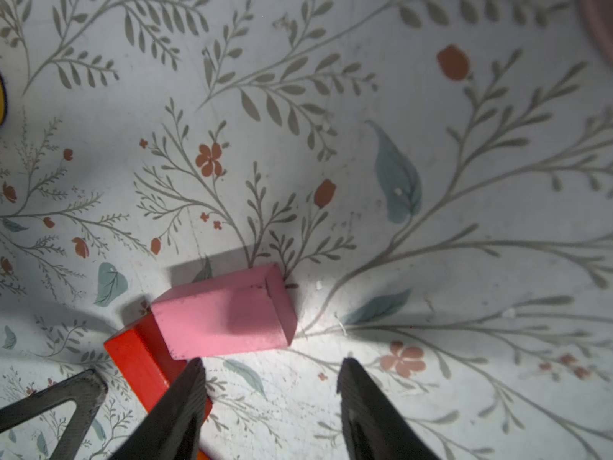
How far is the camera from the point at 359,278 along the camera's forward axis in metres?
0.102

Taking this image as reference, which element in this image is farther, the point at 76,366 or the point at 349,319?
the point at 76,366

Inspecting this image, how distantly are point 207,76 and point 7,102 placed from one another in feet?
0.384

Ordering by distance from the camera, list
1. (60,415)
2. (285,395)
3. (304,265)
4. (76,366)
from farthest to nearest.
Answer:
1. (60,415)
2. (76,366)
3. (285,395)
4. (304,265)

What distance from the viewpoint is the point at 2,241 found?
142mm

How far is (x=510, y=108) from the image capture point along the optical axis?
3.12 inches

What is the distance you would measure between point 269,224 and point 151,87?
0.070m

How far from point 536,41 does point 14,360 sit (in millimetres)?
337

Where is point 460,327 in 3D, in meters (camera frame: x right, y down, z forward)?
(0.054, 0.032, 0.099)

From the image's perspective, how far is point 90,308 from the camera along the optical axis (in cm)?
14.1

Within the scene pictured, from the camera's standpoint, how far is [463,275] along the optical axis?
0.309 ft

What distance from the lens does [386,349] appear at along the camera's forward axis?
108 millimetres

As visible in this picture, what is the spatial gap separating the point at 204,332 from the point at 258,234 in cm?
4.5

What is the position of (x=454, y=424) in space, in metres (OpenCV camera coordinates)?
(0.058, 0.072, 0.111)

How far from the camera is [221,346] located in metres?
0.106

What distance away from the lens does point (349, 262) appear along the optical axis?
10.1cm
